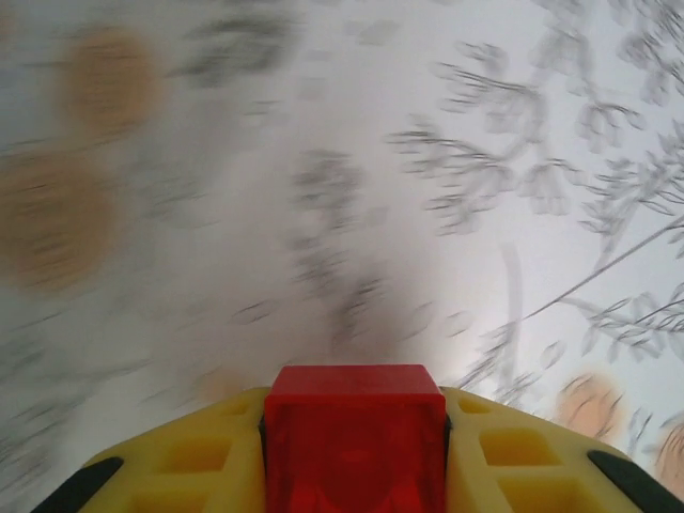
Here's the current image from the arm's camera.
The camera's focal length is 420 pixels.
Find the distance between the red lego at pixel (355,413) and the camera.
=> approximately 7.2 cm
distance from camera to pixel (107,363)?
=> approximately 11.4 cm
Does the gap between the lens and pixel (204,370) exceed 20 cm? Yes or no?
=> no
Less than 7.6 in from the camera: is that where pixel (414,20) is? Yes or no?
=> yes
